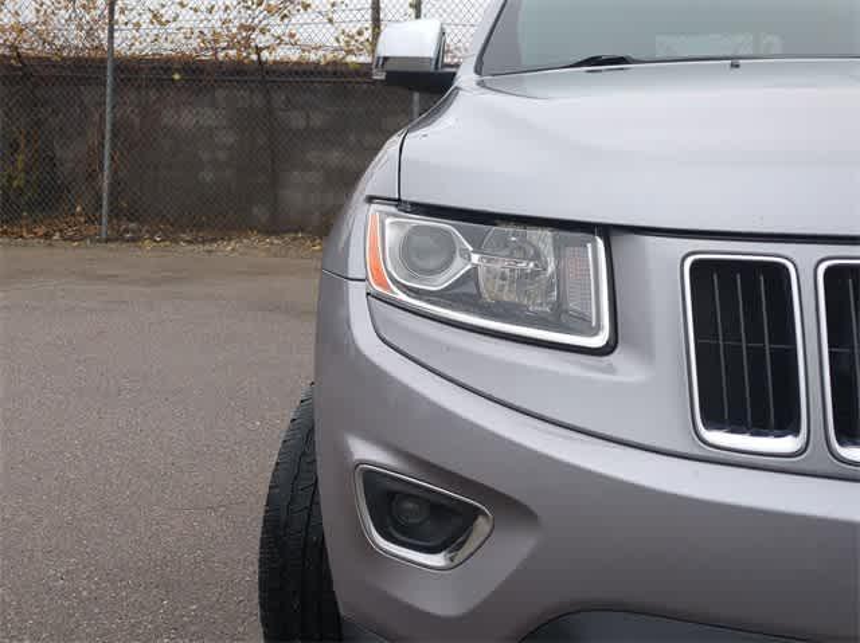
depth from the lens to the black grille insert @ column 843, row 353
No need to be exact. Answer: 7 feet.
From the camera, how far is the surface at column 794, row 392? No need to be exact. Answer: 7 feet.
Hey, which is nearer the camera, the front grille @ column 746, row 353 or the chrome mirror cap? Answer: The front grille.
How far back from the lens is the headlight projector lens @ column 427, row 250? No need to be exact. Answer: 8 feet.
